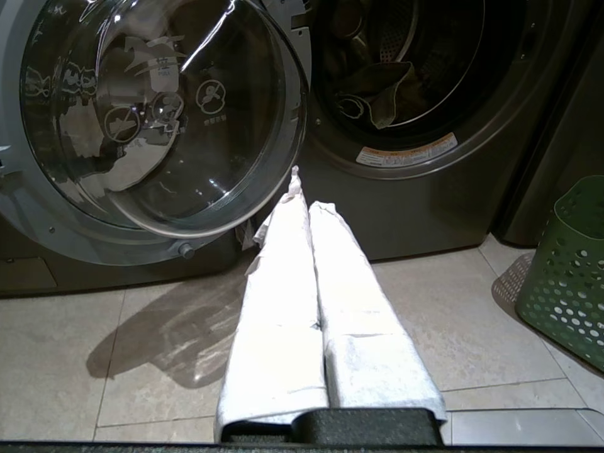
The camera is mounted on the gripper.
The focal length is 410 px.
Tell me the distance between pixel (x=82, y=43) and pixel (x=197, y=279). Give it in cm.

72.4

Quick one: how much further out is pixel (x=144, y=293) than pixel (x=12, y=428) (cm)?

27.7

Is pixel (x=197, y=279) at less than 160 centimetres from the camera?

yep

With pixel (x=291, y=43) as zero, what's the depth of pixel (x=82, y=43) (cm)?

-20.5

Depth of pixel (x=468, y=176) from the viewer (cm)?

104.2

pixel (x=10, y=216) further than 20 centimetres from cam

yep

